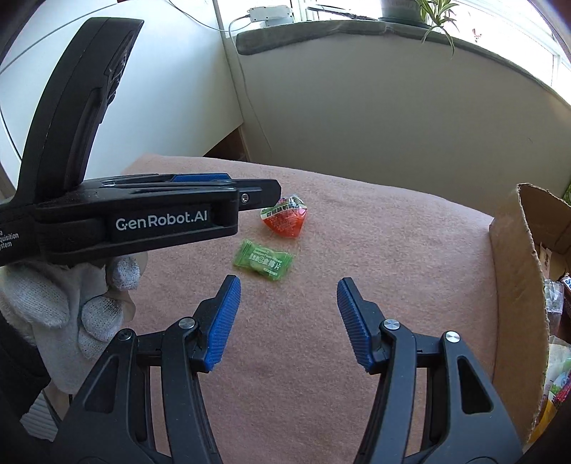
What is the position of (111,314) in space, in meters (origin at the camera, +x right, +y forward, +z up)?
(-0.096, 0.085, -0.049)

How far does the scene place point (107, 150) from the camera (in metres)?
0.328

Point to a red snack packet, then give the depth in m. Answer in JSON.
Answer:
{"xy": [285, 217], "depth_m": 0.183}

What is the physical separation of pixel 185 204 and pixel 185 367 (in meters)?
0.054

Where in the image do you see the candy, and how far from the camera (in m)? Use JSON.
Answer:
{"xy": [263, 259], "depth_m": 0.172}

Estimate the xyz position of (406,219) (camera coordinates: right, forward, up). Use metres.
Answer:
(0.108, 0.178, 0.005)

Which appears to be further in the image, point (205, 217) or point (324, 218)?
point (324, 218)

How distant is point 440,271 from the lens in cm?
14.0

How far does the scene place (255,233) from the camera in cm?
19.6

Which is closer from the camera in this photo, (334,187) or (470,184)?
(334,187)

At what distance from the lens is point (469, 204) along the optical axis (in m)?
0.520

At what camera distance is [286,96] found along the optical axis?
21.97 inches

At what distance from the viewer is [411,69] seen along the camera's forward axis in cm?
35.4

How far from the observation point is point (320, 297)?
0.489ft

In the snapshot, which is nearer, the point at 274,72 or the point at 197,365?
the point at 197,365

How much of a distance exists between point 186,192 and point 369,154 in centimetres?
61.6

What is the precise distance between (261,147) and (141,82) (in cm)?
47.8

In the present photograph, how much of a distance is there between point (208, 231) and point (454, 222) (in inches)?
8.09

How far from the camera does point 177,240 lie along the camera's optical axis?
0.070m
